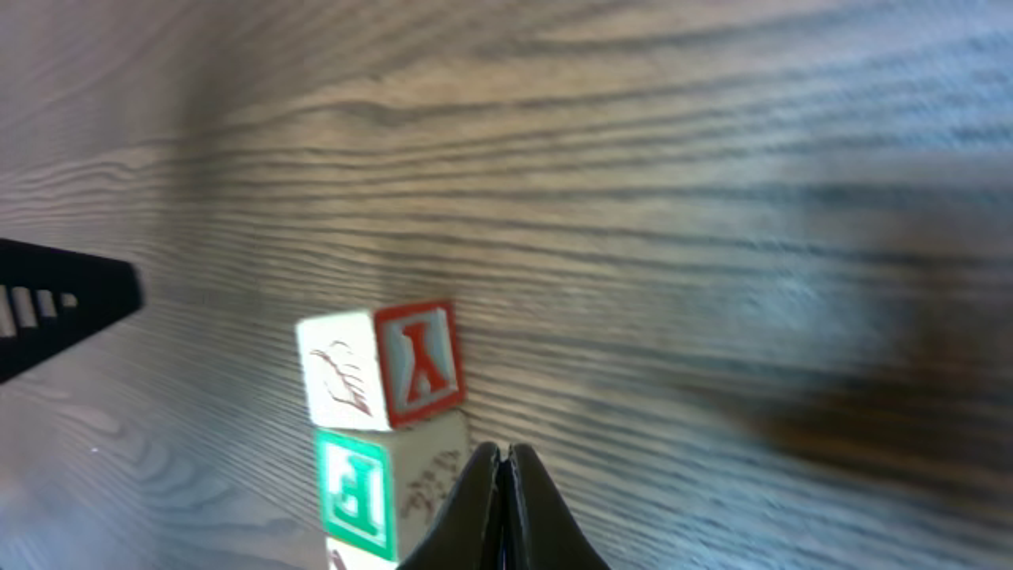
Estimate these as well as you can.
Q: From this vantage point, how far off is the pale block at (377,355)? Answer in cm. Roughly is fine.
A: 12
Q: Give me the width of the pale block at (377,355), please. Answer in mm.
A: 29
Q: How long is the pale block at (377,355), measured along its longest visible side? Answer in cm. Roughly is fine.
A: 4
